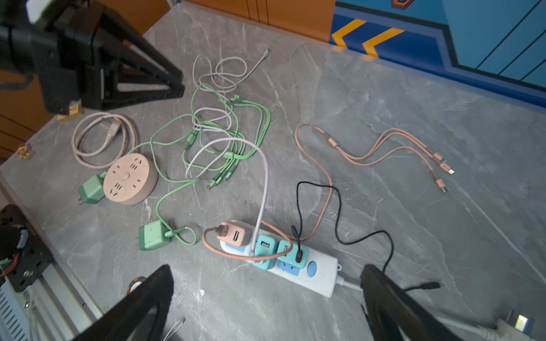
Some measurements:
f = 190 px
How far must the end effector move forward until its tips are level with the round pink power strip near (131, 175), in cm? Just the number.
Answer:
28.0
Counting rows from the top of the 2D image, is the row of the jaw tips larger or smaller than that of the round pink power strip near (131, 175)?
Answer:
larger
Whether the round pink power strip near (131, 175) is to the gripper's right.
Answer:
no
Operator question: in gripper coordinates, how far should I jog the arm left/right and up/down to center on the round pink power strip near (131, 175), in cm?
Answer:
left: 28.1 and down: 10.4
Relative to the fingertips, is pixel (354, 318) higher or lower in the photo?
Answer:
lower
